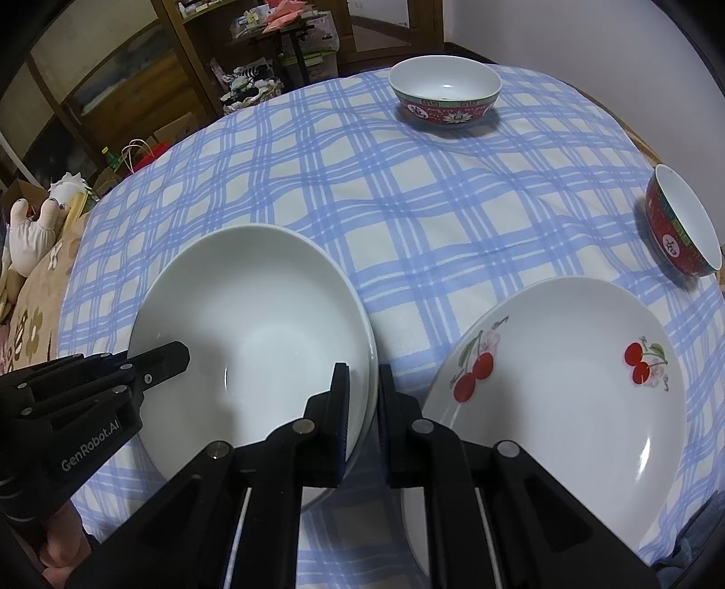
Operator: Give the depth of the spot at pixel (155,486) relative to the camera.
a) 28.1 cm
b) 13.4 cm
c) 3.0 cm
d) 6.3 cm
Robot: b
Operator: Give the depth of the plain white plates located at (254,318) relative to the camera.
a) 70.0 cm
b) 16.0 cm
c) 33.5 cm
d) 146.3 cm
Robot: b
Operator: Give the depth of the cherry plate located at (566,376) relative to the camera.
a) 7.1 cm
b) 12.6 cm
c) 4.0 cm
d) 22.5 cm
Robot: b
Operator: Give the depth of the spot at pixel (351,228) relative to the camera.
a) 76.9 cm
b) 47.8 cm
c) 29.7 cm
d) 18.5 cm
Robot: d
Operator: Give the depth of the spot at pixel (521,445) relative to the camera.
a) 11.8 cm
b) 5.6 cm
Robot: a
